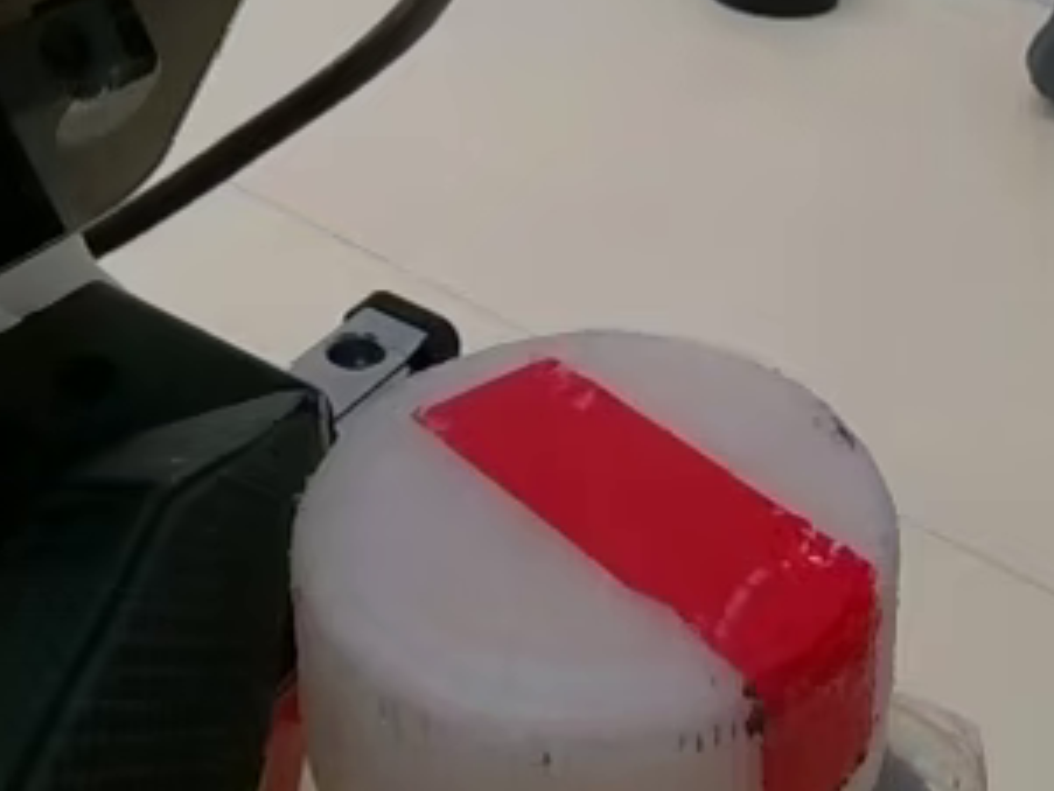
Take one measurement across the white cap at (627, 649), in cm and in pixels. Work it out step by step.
Real size ≈ 4.0 cm
Opposite edges: (299, 649), (891, 649)
Apparent size = 891 - 299 = 592 px
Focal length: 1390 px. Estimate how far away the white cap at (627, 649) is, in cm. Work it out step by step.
Depth = focal length * real size / apparent size = 1390 * 4.0 / 592 = 9.4 cm
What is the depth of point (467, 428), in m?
0.10
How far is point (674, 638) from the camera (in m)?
0.09
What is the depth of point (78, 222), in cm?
12.8
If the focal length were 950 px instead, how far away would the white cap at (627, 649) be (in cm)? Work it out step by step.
Depth = focal length * real size / apparent size = 950 * 4.0 / 592 = 6.4 cm
